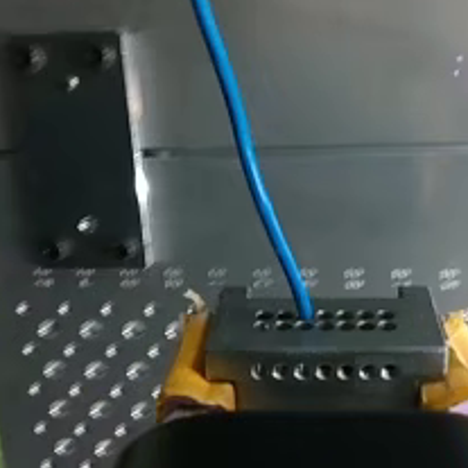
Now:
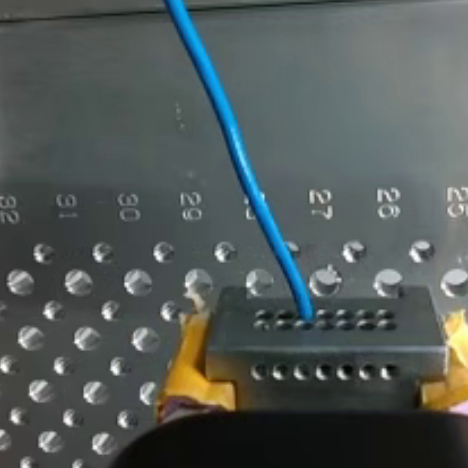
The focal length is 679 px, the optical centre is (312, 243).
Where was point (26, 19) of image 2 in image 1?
[199, 149]
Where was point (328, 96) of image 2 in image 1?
[409, 206]
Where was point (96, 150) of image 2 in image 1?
[240, 238]
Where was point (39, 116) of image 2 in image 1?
[201, 214]
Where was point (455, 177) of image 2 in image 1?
out of view
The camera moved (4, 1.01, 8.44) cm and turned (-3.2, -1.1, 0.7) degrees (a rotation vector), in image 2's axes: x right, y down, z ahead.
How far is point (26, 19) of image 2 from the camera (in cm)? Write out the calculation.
Match in image 1: (199, 149)
Lens distortion: small
Corrected for the turn = (199, 149) rotated by (3.2, 1.1, -0.7) degrees = (210, 112)
Parallax in x = 210 - 26 = 184 px
Pixels from centre = 210 - 312 = -102 px
Depth = (focal length * move right - pixels from centre * move ahead) / parallax = (679 * 4 - (-102) * 8.44) / 184 = (2716 - (-860.88)) / 184 = 3576.88 / 184 = 19.4 cm
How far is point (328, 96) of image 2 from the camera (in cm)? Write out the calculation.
Match in image 1: (409, 206)
Lens distortion: small
Corrected for the turn = (409, 206) rotated by (3.2, 1.1, -0.7) degrees = (422, 166)
Parallax in x = 422 - 328 = 94 px
Pixels from centre = 422 - 312 = 110 px
Depth = (focal length * move right - pixels from centre * move ahead) / parallax = (679 * 4 - 110 * 8.44) / 94 = (2716 - 928.4) / 94 = 1787.6 / 94 = 19.0 cm
